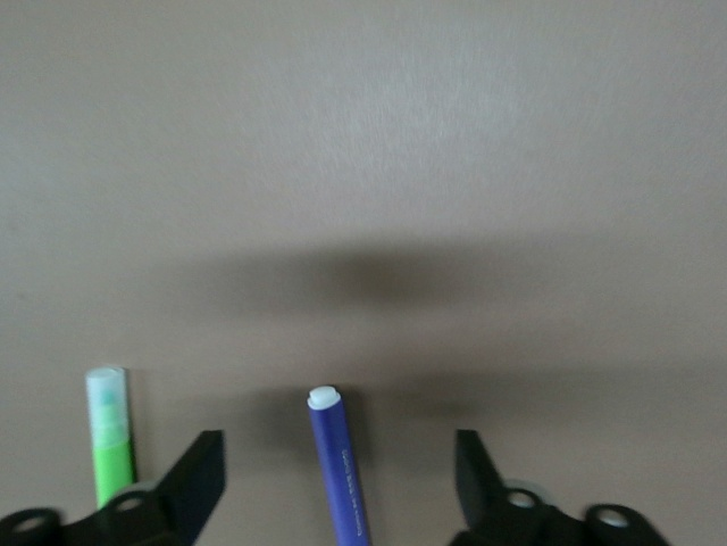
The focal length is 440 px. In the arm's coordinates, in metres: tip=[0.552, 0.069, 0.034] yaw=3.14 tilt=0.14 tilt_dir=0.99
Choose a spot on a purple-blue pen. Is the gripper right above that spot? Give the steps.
Purple-blue pen: at (340, 466)
Going straight down, the gripper lands at: (351, 395)
Error right in the image ≈ -0.004 m
Error up in the image ≈ -0.030 m
Image right, in the arm's axes = (cos(yaw), sin(yaw)) = (cos(3.14), sin(3.14)) = (-1.000, 0.002)
Image up, in the arm's axes = (-sin(yaw), cos(yaw)) = (-0.002, -1.000)
Move = error right × image right + error up × image up = -0.004 × (-1.000, 0.002) + (-0.030) × (-0.002, -1.000) = (0.004, 0.030) m
New position = tip + move = (0.552, 0.069) + (0.004, 0.030) = (0.556, 0.099) m
Length of the move = √(0.004² + 0.030²) = 0.030 m
Lined up (within 0.02 m)? 0.030 ≥ 0.02, so no
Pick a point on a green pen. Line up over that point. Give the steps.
Green pen: at (111, 432)
Going straight down, the gripper lands at: (351, 395)
Error right in the image ≈ -0.114 m
Error up in the image ≈ -0.018 m
Image right, in the arm's axes = (cos(yaw), sin(yaw)) = (cos(3.14), sin(3.14)) = (-1.000, 0.002)
Image up, in the arm's axes = (-sin(yaw), cos(yaw)) = (-0.002, -1.000)
Move = error right × image right + error up × image up = -0.114 × (-1.000, 0.002) + (-0.018) × (-0.002, -1.000) = (0.114, 0.018) m
New position = tip + move = (0.552, 0.069) + (0.114, 0.018) = (0.666, 0.087) m
Length of the move = √(0.114² + 0.018²) = 0.115 m
Already lined up (within 0.02 m)? 0.115 ≥ 0.02, so no
